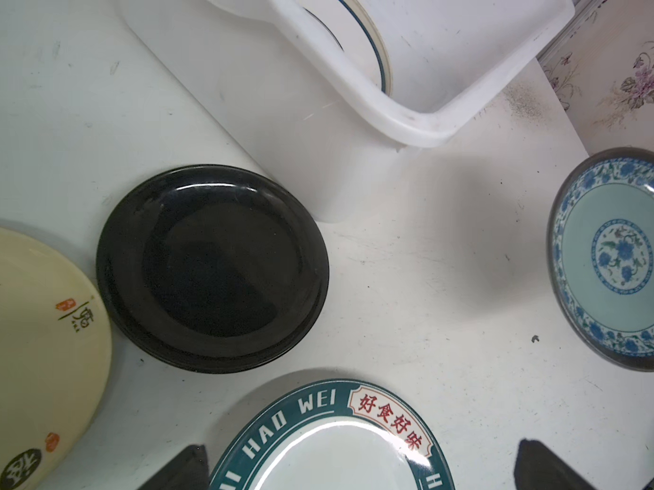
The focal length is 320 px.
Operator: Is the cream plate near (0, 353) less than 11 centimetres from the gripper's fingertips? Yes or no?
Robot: No
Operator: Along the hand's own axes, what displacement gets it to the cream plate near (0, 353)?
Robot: Left by 19.8 centimetres / down by 2.4 centimetres / forward by 8.0 centimetres
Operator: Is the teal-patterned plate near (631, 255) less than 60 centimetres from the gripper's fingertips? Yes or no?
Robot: Yes
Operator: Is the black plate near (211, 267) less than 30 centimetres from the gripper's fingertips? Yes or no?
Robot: Yes
